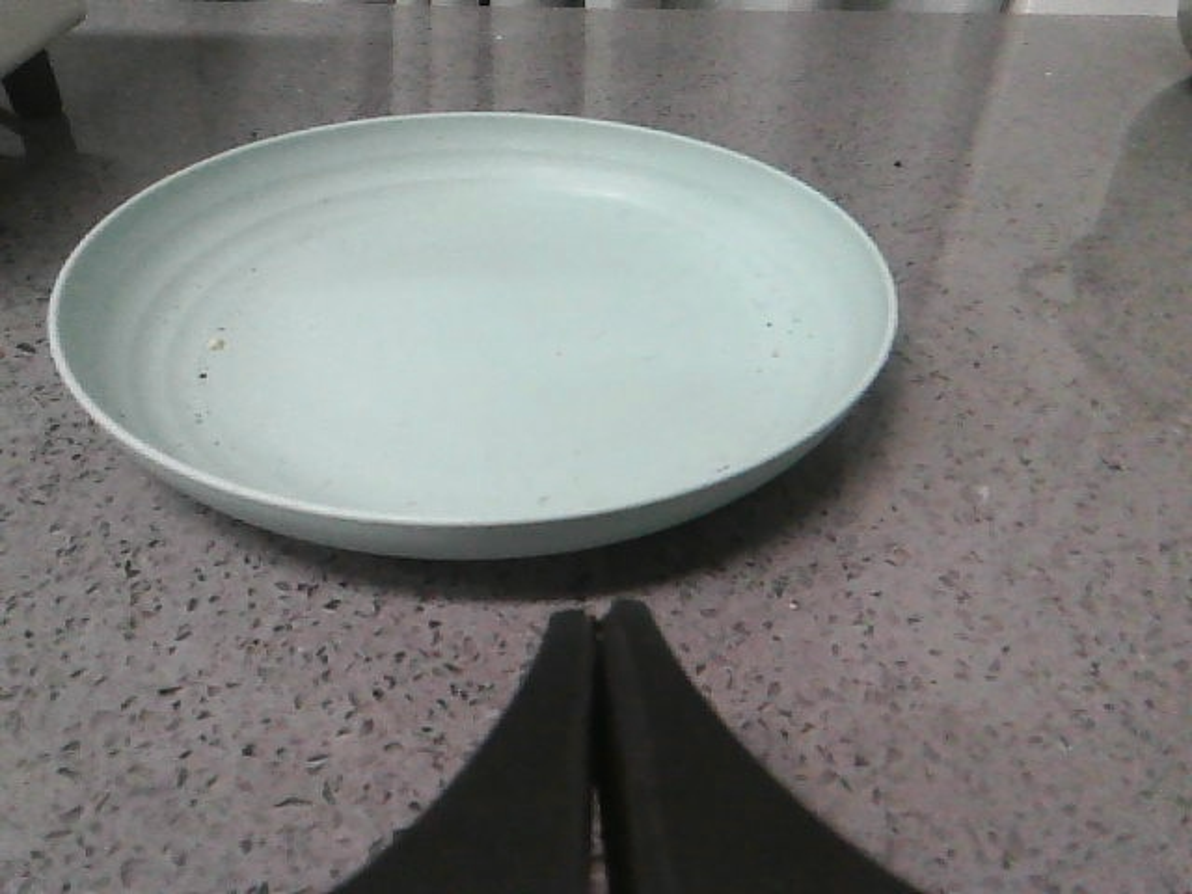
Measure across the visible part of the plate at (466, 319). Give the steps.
Real size ≈ 18.3 cm
Opposite edges: (49, 336), (894, 336)
Size in pixels = 894 - 49 = 845 px
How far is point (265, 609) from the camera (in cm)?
17.5
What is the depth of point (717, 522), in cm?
19.8
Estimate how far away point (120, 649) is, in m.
0.166
